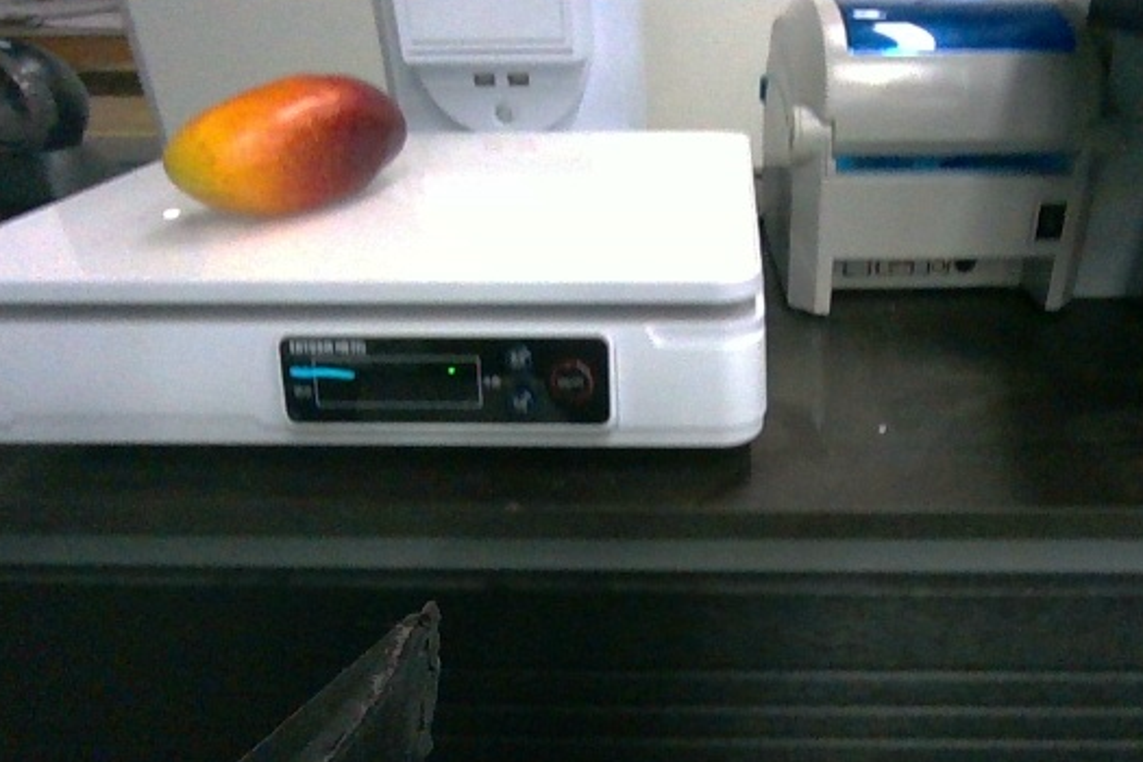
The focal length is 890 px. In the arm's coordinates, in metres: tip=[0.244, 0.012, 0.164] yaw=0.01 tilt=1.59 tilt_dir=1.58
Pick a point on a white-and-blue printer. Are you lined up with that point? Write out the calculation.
White-and-blue printer: at (932, 142)
Where the gripper would land if lowered vertically: below the image
Gap right in the image ≈ 0.109 m
Gap up in the image ≈ 0.420 m
Image right, in the arm's axes = (cos(yaw), sin(yaw)) = (cos(0.01), sin(0.01)) = (1.000, 0.010)
Image up, in the arm's axes = (-sin(yaw), cos(yaw)) = (-0.010, 1.000)
Move = gap right * image right + gap up * image up = 0.109 * (1.000, 0.010) + 0.420 * (-0.010, 1.000) = (0.105, 0.421) m
Target = tip + move = (0.244, 0.012) + (0.105, 0.421) = (0.349, 0.433) m
Length of the move = sqrt(0.105^2 + 0.421^2) = 0.434 m
Lined up (within 0.02 m)? 0.434 >= 0.02, so no
